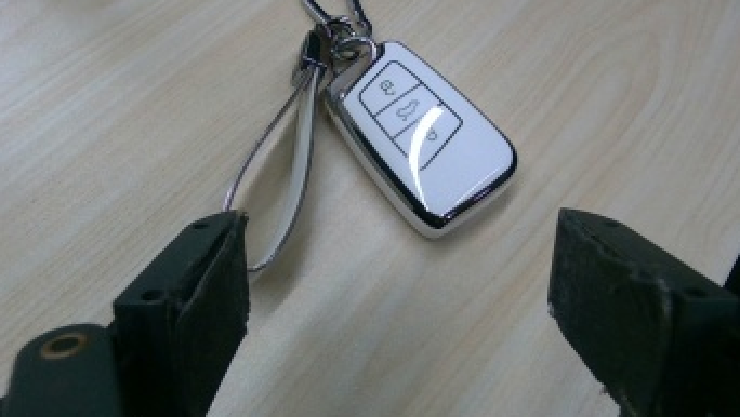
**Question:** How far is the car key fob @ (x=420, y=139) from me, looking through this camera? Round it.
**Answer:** about 15 centimeters

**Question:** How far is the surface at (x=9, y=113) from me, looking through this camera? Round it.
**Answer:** about 17 centimeters

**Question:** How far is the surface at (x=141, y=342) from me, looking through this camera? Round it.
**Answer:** about 6 centimeters

